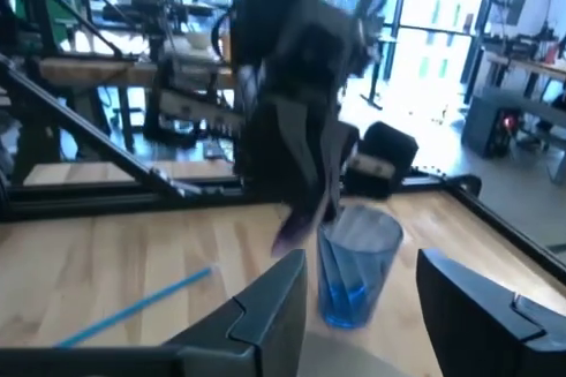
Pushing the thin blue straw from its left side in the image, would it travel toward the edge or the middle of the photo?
The middle.
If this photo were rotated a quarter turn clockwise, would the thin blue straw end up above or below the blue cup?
Above.
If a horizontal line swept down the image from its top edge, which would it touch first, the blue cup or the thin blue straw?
The blue cup.
